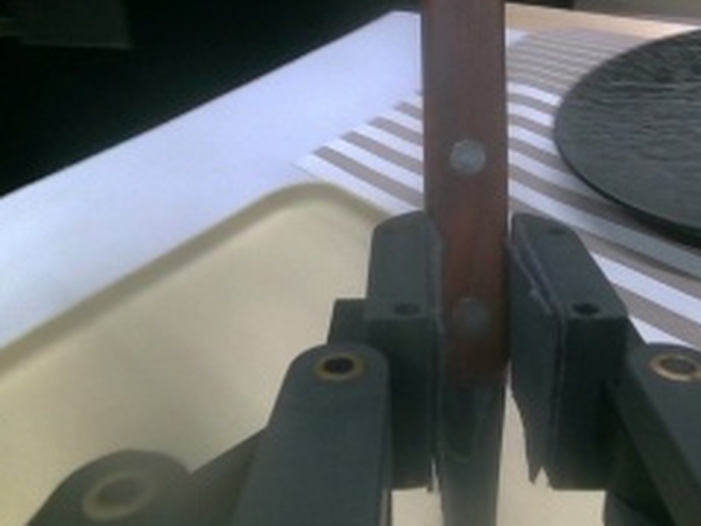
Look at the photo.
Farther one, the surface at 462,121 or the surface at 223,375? surface at 223,375
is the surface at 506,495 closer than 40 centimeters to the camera yes
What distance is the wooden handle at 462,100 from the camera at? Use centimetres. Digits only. 9.1
